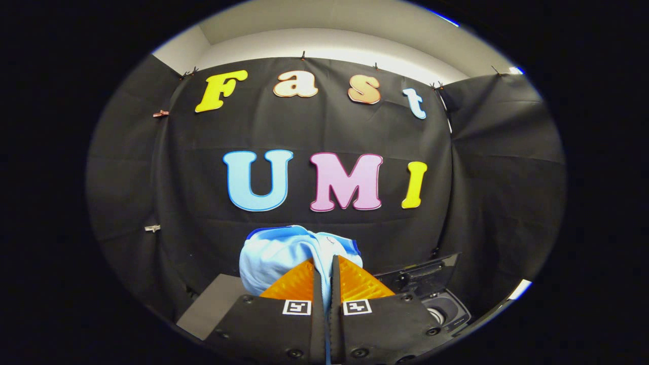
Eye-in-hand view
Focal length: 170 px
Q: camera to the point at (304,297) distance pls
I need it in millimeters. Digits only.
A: 74
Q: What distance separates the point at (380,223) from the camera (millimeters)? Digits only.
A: 815
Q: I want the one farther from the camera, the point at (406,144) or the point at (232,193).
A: point at (406,144)
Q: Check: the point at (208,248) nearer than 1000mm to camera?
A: Yes
